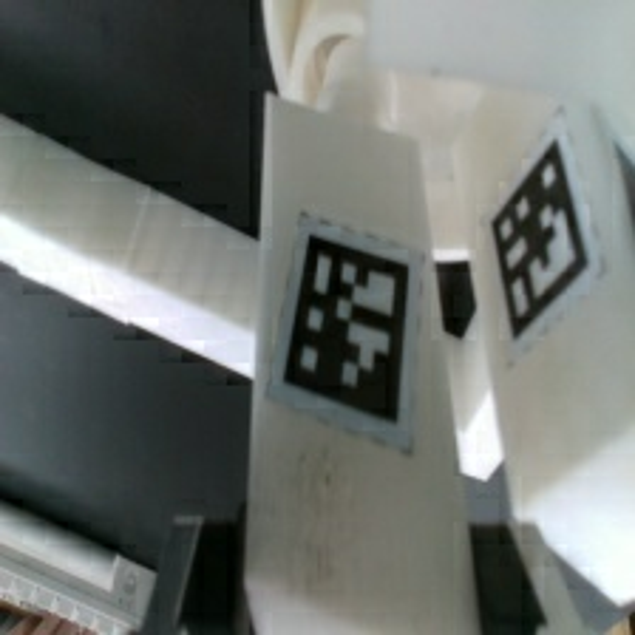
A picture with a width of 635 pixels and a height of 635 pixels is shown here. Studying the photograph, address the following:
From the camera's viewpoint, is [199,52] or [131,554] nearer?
[199,52]

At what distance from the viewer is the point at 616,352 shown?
0.08 metres

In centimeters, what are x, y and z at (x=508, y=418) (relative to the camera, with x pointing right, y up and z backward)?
(4.3, -1.4, -10.3)

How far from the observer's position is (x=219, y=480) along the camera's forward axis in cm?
33.2

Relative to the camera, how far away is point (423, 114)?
0.16 m

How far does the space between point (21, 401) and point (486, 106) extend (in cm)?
34.4

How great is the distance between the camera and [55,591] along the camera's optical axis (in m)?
0.44

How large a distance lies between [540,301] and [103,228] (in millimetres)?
172

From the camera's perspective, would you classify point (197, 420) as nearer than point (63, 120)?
No

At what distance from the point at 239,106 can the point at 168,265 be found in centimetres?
5.1

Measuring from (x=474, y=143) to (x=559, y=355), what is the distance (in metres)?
0.05

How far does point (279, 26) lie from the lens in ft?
0.42

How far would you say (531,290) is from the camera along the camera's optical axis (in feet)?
0.33

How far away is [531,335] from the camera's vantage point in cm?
10.0

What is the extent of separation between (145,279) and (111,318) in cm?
8.7

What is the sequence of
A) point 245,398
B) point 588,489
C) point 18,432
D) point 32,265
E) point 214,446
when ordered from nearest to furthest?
1. point 588,489
2. point 32,265
3. point 245,398
4. point 214,446
5. point 18,432

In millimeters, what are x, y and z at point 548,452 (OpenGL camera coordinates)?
(47, -16, -93)

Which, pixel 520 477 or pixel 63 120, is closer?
pixel 520 477

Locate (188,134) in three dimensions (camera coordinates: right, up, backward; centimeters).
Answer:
(-5.6, 4.2, -19.0)

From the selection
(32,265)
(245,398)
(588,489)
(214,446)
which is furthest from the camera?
(214,446)

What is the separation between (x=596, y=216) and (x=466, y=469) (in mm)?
133

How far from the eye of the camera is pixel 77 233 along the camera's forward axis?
19.0cm

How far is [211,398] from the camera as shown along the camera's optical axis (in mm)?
282
